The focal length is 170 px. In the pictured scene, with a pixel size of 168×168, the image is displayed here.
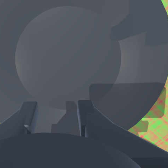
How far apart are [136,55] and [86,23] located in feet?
0.194

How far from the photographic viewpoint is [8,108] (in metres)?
0.183

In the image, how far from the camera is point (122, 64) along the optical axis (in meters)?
0.188

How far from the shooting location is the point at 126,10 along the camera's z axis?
6.36 inches

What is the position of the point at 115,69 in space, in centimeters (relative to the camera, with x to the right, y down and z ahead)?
(3.3, -1.5, 19.0)

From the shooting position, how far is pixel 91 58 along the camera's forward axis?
0.183 m

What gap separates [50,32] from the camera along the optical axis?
0.556 feet

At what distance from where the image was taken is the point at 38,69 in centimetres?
18.2

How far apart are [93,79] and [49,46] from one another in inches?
2.31

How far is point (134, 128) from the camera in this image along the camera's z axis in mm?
225

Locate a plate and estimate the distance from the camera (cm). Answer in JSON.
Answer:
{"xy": [69, 58], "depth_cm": 18.1}

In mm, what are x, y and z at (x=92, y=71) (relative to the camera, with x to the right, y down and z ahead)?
(9, -13, 188)

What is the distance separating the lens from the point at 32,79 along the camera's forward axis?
7.30 inches
